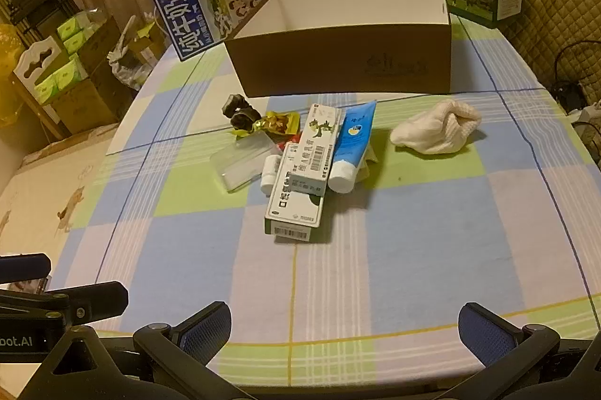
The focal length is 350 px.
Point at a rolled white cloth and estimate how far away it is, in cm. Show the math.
Location: (435, 129)
Edges: (425, 109), (449, 154)
Apparent span = sqrt((449 - 425)**2 + (154 - 109)**2) = 51 px
Physical span ~ 6.2 cm
Distance from the camera = focal length * physical span / apparent span = 350 * 6.2 / 51 = 42.5 cm
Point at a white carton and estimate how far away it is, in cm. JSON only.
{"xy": [317, 150], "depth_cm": 37.7}
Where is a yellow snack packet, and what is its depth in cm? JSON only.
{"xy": [282, 121], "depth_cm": 49.3}
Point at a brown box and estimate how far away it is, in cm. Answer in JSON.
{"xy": [346, 60], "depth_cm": 47.9}
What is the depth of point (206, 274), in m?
0.380
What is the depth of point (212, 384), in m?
0.063
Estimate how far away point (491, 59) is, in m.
0.539
